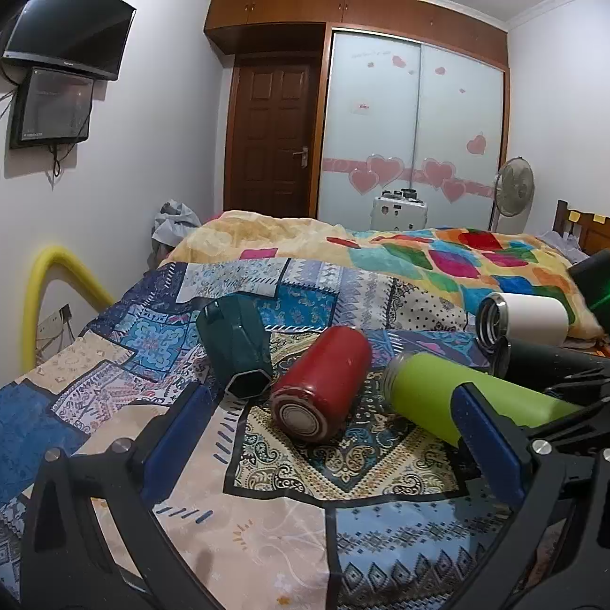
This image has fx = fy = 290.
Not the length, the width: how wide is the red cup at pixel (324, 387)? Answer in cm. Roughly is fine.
6 centimetres
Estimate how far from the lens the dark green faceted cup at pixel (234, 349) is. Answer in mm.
244 millimetres
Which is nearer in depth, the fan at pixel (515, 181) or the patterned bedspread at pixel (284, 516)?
the patterned bedspread
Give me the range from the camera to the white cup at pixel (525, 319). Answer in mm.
311 millimetres
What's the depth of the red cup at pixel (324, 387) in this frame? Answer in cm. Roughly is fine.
20 centimetres
